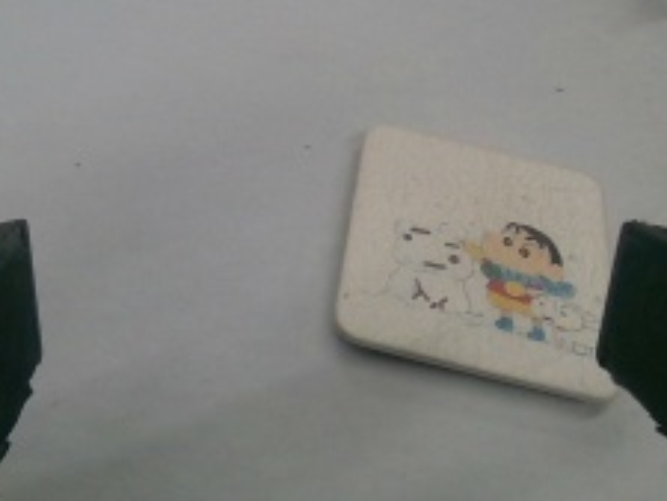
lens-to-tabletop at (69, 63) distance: 6.1 in
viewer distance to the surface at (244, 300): 5.2 in
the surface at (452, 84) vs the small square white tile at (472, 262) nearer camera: the small square white tile at (472, 262)
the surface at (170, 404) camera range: 4.6 in
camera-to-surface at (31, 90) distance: 5.9 in
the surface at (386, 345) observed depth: 5.0 in
